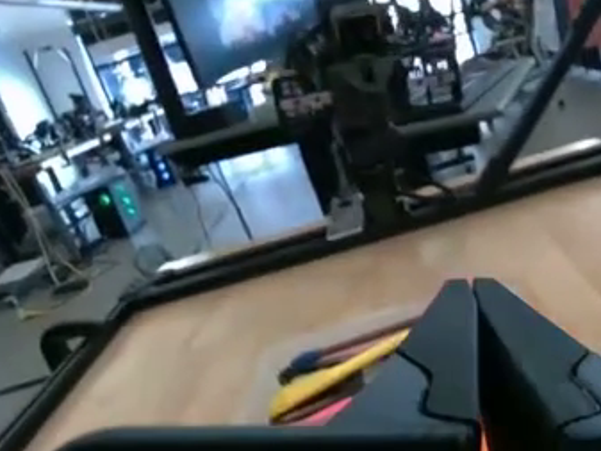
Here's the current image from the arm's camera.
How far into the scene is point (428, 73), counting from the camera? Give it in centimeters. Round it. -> approximately 56 cm
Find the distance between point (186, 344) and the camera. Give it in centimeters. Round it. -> approximately 69 cm
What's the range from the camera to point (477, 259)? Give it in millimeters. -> approximately 619 mm
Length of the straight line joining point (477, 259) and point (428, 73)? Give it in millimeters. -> approximately 210 mm
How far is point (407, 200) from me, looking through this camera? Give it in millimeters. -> approximately 799 mm
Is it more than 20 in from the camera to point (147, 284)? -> yes
